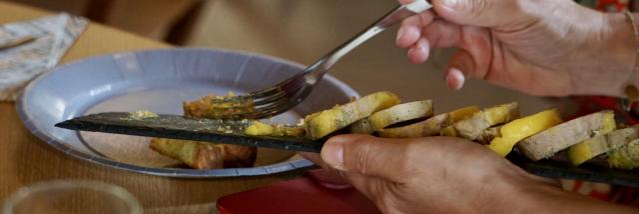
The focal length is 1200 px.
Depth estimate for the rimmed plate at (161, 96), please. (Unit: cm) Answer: From the lens, the rimmed plate at (161, 96) is about 84.8 cm away.
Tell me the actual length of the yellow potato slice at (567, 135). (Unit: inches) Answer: The real-world length of the yellow potato slice at (567, 135) comes to approximately 2.0 in.
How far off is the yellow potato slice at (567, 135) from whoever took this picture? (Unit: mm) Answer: Looking through the camera, the yellow potato slice at (567, 135) is about 609 mm away.
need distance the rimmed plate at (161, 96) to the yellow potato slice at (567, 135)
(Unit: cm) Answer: The real-world distance between the rimmed plate at (161, 96) and the yellow potato slice at (567, 135) is approximately 33.8 cm.
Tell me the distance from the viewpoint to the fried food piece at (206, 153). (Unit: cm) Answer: The distance between the lens and the fried food piece at (206, 153) is 72.2 cm.
